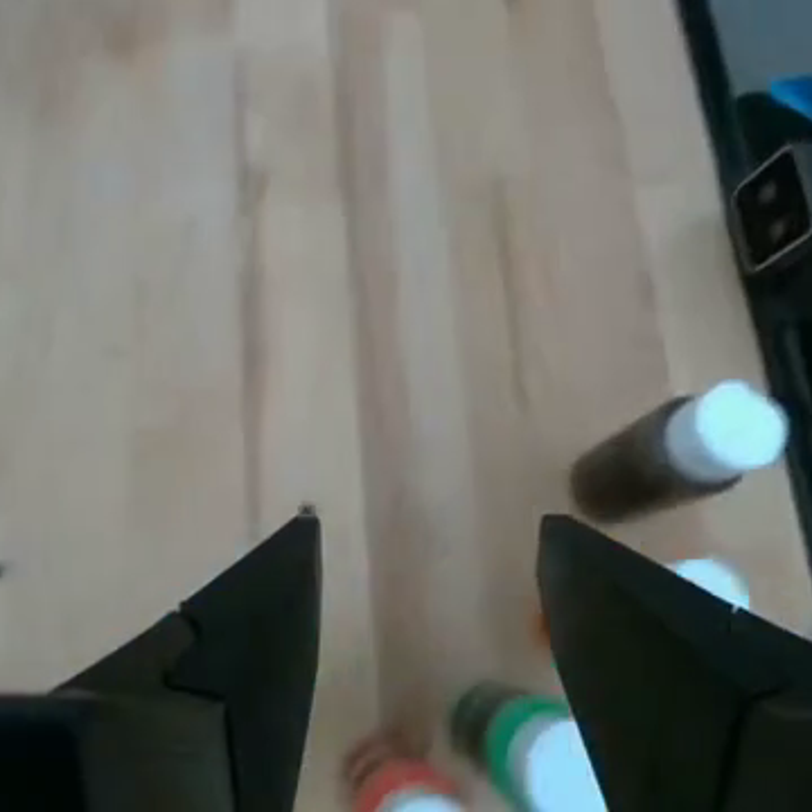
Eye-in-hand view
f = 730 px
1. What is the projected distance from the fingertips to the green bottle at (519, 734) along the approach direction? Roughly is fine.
6 cm in the pointing direction.
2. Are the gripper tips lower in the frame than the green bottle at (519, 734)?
No.
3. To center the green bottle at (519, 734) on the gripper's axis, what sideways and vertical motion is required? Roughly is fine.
Shift 3 cm right and 9 cm down.
